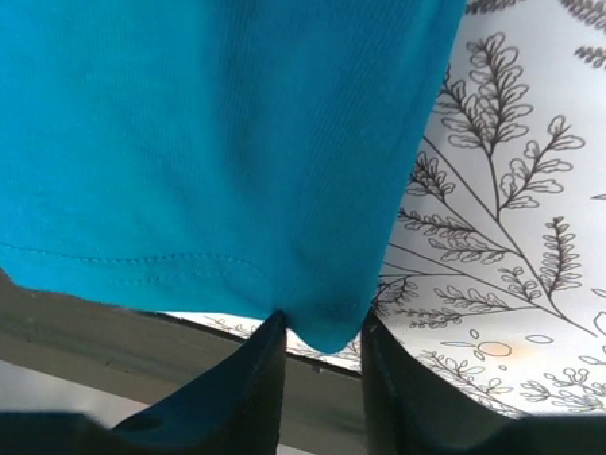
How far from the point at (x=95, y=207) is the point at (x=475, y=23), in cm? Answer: roughly 8.8cm
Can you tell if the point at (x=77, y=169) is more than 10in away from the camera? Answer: no
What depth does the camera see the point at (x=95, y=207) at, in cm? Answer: roughly 12.1cm
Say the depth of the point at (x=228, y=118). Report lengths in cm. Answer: roughly 9.3cm
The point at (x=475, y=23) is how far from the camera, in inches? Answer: roughly 2.8in
